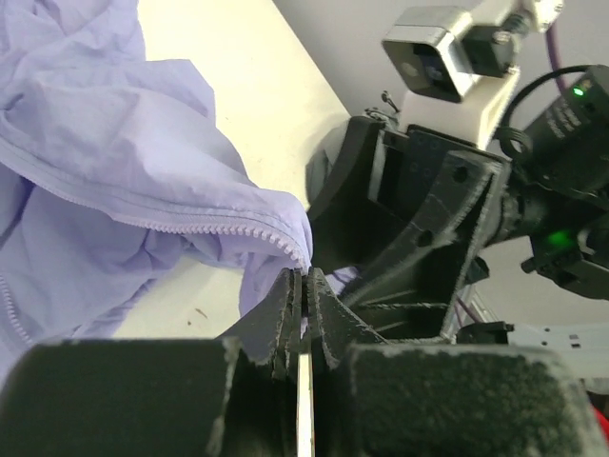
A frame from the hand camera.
the jacket at (114, 161) depth from viewpoint:
7.2 inches
the point at (156, 171) depth:
6.8 inches
depth to the point at (391, 174):
8.8 inches
the point at (457, 89) depth beyond the point at (547, 358):
5.8 inches
depth at the point at (41, 288):
10.7 inches
the point at (22, 204) z-depth:
11.6 inches
